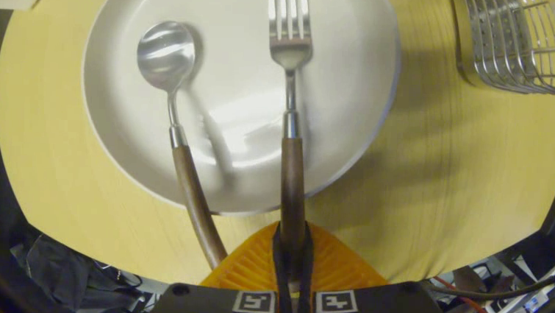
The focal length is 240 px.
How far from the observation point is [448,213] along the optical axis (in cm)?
15.6

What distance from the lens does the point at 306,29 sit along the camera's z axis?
12.5cm

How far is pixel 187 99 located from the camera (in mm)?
149

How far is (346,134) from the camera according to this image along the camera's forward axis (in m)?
0.131

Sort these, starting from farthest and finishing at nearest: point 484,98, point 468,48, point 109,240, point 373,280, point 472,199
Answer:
point 109,240
point 472,199
point 484,98
point 468,48
point 373,280

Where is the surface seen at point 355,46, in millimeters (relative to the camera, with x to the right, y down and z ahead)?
(46, -75, 124)

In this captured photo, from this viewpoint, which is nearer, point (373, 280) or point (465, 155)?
point (373, 280)

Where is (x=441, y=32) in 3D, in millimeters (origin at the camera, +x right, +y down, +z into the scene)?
(118, -100, 122)

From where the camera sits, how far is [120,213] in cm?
19.7

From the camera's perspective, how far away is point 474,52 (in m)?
0.105

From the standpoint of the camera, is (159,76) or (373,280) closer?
(373,280)

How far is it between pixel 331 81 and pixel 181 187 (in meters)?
0.111

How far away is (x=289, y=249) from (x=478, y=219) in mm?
177

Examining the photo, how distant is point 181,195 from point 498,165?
24.4 cm

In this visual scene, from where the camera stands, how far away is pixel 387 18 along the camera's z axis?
0.103 metres

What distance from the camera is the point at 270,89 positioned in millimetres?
144

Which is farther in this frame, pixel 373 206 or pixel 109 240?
pixel 109 240

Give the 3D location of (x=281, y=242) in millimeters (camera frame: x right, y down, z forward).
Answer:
(2, 51, 117)

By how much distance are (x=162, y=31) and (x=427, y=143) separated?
0.664 ft

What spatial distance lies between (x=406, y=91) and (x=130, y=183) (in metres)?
0.235

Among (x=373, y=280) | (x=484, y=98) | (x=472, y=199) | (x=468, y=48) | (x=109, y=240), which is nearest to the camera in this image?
(x=373, y=280)

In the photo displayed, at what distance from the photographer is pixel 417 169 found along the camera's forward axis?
153mm

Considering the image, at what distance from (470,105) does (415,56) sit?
62mm
